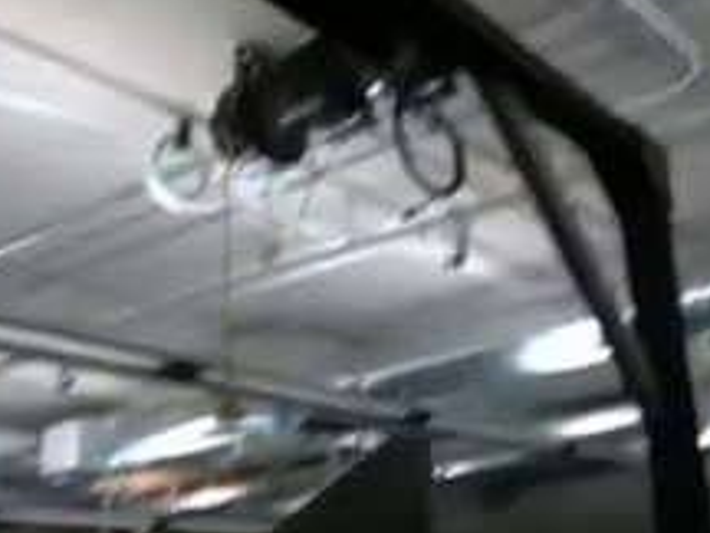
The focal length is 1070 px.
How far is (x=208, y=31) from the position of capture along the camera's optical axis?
3.067 meters

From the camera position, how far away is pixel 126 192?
389.0 cm

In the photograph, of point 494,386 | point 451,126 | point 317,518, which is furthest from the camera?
point 494,386

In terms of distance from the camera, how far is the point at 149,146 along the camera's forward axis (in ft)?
11.805

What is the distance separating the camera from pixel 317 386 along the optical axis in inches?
159.32

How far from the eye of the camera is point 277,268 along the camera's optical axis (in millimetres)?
4425

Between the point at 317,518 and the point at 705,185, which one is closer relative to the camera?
the point at 317,518

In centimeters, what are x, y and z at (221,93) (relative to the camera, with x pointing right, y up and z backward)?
(-37.7, 50.2, -319.9)

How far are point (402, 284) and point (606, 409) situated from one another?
4.555 feet

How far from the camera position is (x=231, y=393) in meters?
3.114

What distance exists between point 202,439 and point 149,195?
6.325ft

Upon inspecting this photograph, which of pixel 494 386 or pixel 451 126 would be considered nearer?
pixel 451 126

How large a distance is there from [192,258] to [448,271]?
3.446 ft

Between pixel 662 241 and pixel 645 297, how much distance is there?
5.0cm

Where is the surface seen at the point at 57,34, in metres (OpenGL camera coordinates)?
(-0.813, 0.641, -3.093)

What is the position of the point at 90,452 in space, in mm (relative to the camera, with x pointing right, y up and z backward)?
(-1390, -995, -5871)

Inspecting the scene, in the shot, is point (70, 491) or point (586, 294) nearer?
point (586, 294)

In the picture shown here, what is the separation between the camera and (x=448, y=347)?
16.192 feet

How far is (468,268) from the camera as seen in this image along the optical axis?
4.480 metres

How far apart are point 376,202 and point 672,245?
311.2 centimetres

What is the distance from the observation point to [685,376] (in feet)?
2.648

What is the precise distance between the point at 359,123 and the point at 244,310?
205.5cm

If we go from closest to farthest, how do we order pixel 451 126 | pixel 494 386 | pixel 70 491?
pixel 451 126 → pixel 494 386 → pixel 70 491
